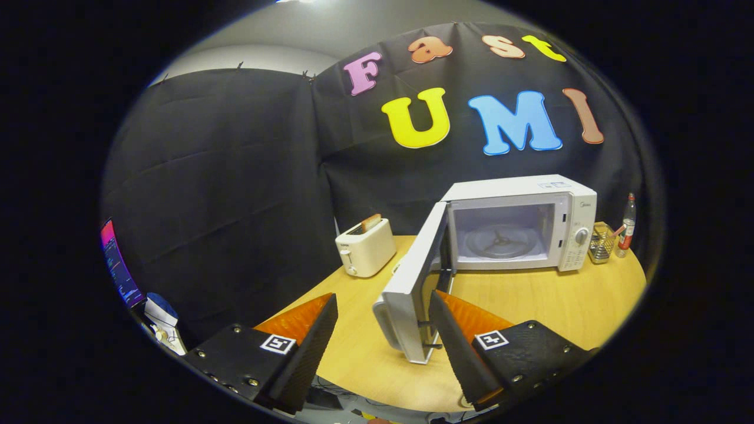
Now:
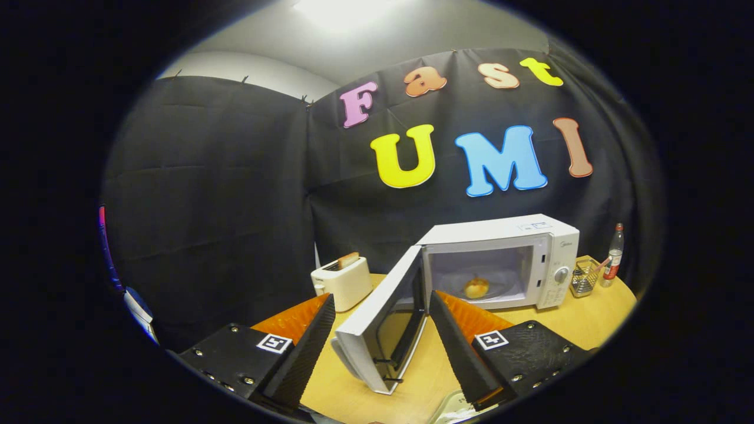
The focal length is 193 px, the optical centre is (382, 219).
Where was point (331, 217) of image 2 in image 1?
[349, 183]
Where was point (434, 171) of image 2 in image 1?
[449, 131]
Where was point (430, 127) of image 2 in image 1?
[441, 90]
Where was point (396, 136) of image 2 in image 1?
[407, 100]
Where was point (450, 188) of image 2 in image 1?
[466, 147]
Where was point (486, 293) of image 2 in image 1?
[509, 252]
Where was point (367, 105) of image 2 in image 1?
[373, 72]
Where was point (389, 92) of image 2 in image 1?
[394, 60]
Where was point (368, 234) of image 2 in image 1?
[387, 196]
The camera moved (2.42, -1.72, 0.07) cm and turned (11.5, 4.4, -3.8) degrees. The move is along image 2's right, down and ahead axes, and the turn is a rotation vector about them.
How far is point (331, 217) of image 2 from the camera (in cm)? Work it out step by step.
In image 1: (349, 183)
Lens distortion: small
With the camera's turn undone = (349, 183) rotated by (-11.5, -4.4, 3.8) degrees = (335, 219)
Shift in x = 335 − 331 = 4 px, too small to triangulate
Depth ≈ 97.4 cm
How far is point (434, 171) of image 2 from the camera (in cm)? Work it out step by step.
In image 1: (449, 131)
Lens distortion: too large to triangulate
Depth ≈ 77.4 cm
